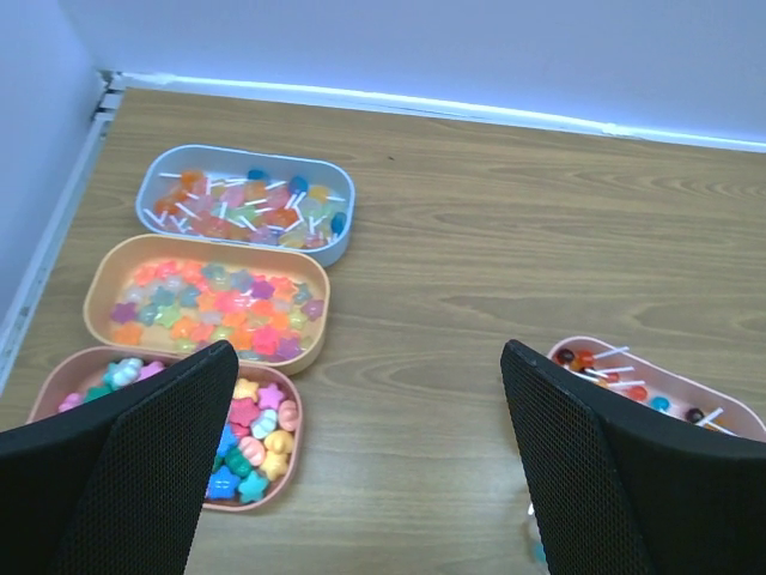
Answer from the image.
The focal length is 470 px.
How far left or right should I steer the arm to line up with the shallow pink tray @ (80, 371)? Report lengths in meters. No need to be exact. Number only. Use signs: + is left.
0.23
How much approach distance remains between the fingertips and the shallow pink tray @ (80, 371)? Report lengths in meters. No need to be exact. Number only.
0.10
